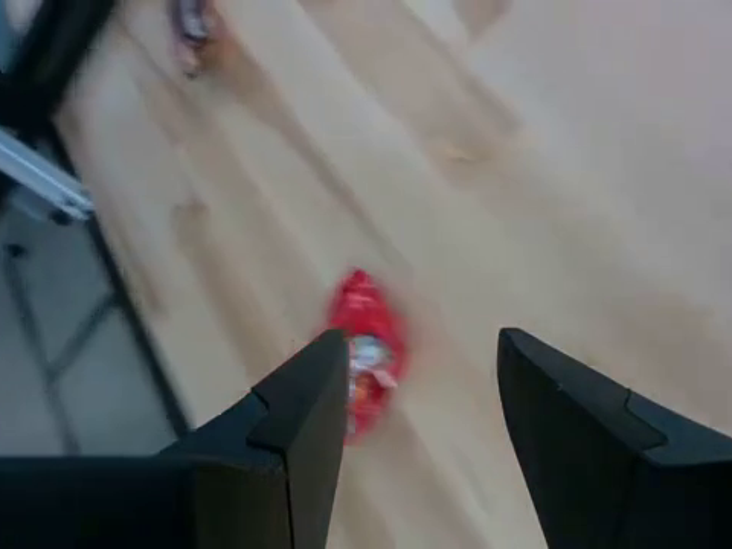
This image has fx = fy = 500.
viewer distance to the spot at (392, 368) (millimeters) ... 240
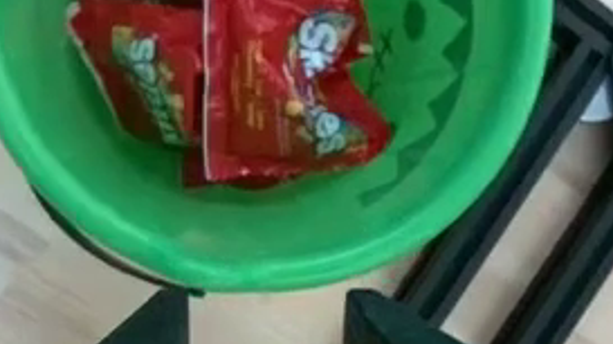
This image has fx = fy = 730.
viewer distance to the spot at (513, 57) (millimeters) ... 231
